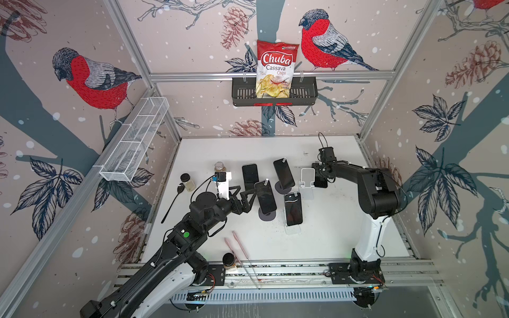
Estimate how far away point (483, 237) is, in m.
0.586
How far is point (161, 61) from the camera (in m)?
0.917
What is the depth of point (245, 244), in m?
0.828
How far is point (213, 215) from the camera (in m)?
0.549
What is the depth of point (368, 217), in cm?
57.7
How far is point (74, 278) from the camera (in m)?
0.590
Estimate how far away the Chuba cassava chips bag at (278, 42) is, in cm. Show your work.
Real size ≈ 18.5 cm
Edge pixels: (257, 39), (299, 44)
Apparent size = sqrt((299 - 257)^2 + (44 - 39)^2) = 42 px
Focal length ≈ 190 px
Distance = focal length * real size / apparent size = 190 * 18.5 / 42 = 83.7 cm
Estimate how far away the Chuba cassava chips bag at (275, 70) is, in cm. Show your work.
Real size ≈ 23.5 cm
Edge pixels: (272, 97), (278, 42)
Apparent size = sqrt((278 - 272)^2 + (97 - 42)^2) = 55 px
Distance = focal length * real size / apparent size = 190 * 23.5 / 55 = 81.2 cm
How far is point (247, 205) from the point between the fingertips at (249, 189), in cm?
9.5
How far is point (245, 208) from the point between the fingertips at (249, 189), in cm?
9.8
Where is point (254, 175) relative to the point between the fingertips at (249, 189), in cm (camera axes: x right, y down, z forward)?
1.6, -2.6, 19.5
